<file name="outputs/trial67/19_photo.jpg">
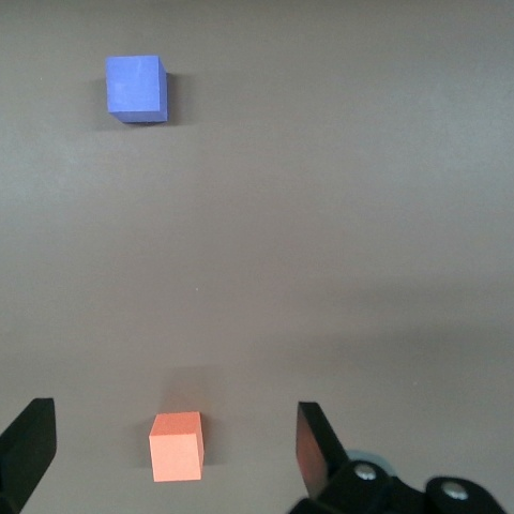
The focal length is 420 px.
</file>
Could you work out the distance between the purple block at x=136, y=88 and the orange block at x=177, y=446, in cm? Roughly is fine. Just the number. 43
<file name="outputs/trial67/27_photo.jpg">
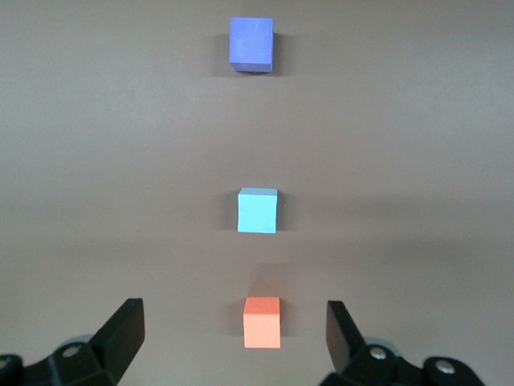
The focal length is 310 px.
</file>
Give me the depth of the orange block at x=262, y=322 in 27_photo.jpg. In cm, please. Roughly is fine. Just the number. 51
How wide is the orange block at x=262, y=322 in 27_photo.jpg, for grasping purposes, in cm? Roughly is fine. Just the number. 6
